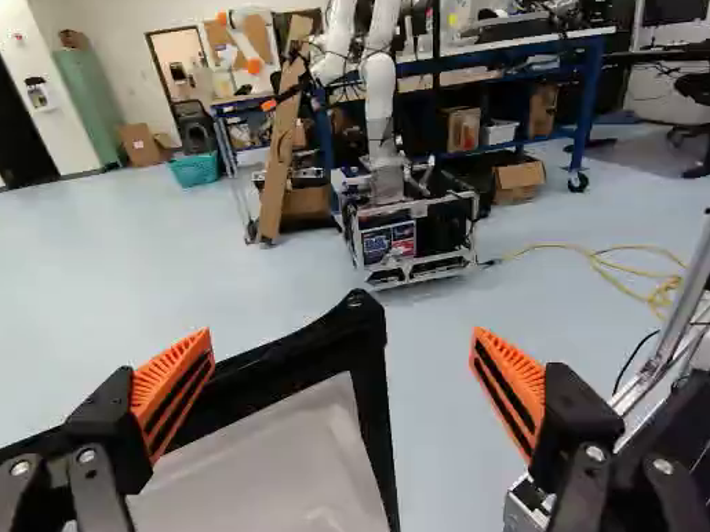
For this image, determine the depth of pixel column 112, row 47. Looks like 525 cm.
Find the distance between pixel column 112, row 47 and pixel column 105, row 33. They're about 20 cm apart.
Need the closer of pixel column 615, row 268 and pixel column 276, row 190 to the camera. Should be pixel column 615, row 268.
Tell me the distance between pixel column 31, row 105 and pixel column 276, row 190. About 544 cm.
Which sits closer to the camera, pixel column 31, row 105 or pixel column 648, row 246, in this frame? It looks like pixel column 648, row 246 is nearer.
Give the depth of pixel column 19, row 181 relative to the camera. Maybe 501 cm.
